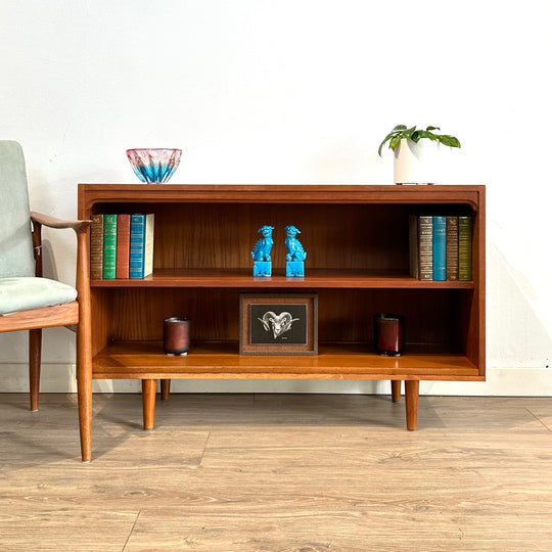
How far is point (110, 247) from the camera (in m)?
2.180
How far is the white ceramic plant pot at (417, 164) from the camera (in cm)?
217.6
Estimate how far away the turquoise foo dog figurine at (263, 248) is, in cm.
222.1
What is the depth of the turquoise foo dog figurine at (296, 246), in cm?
223.0
